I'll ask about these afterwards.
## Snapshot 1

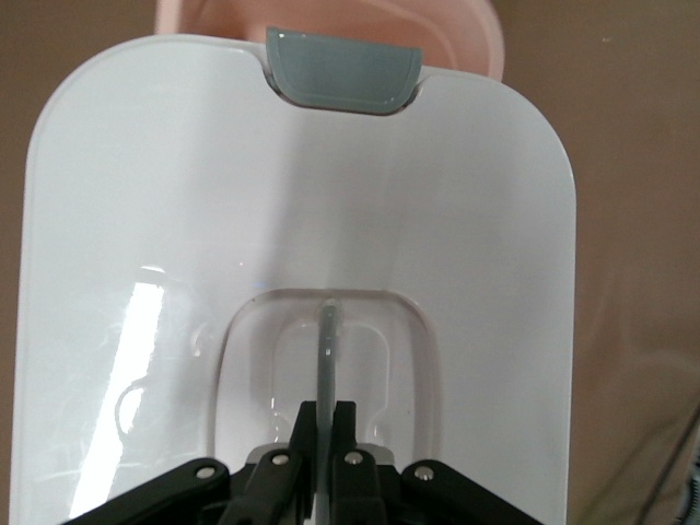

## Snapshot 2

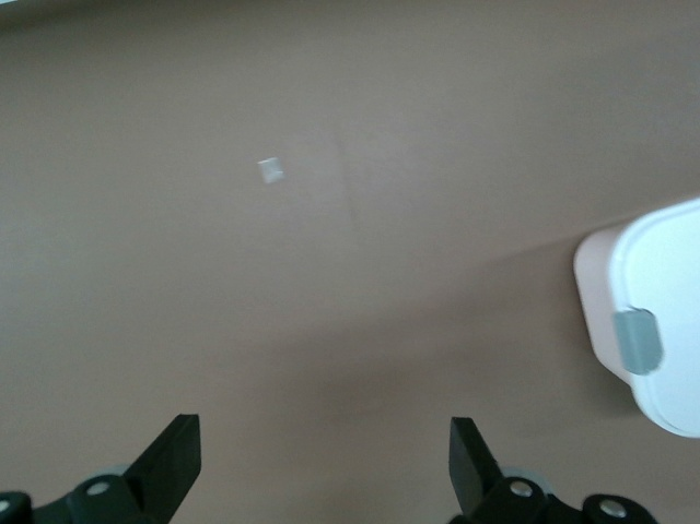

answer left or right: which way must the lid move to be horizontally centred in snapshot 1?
right

